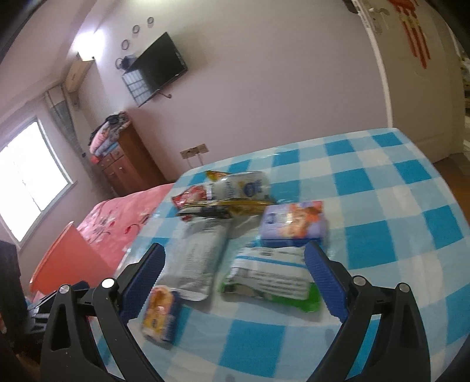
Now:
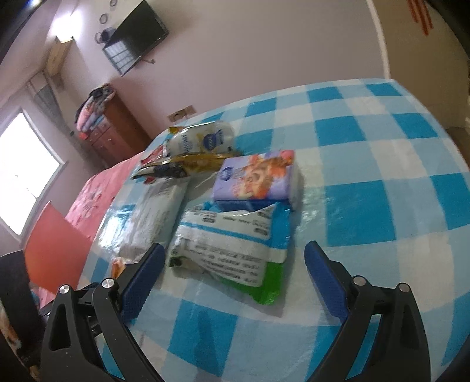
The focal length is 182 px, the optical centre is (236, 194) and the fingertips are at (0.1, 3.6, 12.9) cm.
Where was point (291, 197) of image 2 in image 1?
[323, 236]
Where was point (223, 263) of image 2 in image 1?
[280, 284]
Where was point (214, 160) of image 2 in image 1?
[256, 206]
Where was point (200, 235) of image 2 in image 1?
[259, 265]
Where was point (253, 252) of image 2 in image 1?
[302, 275]
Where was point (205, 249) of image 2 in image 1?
[263, 275]
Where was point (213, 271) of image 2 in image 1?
[269, 292]
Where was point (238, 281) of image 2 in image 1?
[291, 297]
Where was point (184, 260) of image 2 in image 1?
[238, 286]
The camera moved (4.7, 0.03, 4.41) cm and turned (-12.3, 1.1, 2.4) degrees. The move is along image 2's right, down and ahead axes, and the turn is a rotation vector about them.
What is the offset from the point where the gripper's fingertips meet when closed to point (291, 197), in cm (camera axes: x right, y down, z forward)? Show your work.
Match in image 1: (323, 236)
Lens distortion: too large to triangulate
Depth by eye: about 13.7 cm
Right of the camera: about 4.3 cm
Down from the camera: about 0.2 cm
From the fingertips = (right, down, depth) - fingertips = (4.3, 0.2, 13.7) - (0.1, 3.6, 12.9) = (4.2, -3.4, 0.8) cm
Between the fingers? no
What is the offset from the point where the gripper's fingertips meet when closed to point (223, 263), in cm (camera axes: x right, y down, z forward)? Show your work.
Match in image 1: (280, 284)
Lens distortion: too large to triangulate
Depth by eye: about 11.6 cm
Right of the camera: about -0.9 cm
Down from the camera: about 4.6 cm
From the fingertips = (right, down, depth) - fingertips = (-0.9, 4.6, 11.6) - (0.1, 3.6, 12.9) = (-1.0, 1.0, -1.3) cm
Between the fingers? yes
